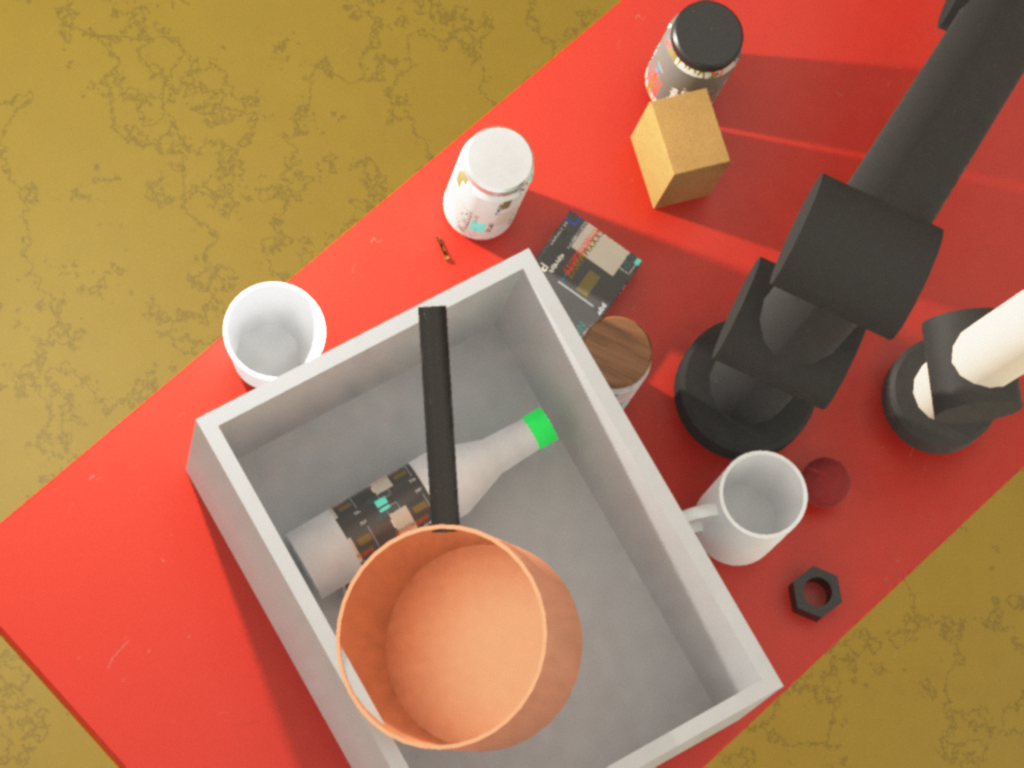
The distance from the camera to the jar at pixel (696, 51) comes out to 2.73 metres.
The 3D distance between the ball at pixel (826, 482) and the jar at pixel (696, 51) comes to 0.37 metres.
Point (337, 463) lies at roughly 2.72 metres from the camera.
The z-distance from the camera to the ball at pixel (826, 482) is 2.74 metres.
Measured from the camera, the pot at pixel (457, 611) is 2.58 metres away.
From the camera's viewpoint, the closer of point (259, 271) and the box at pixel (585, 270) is the box at pixel (585, 270).
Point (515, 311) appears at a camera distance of 2.69 metres.
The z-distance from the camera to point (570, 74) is 2.84 metres.
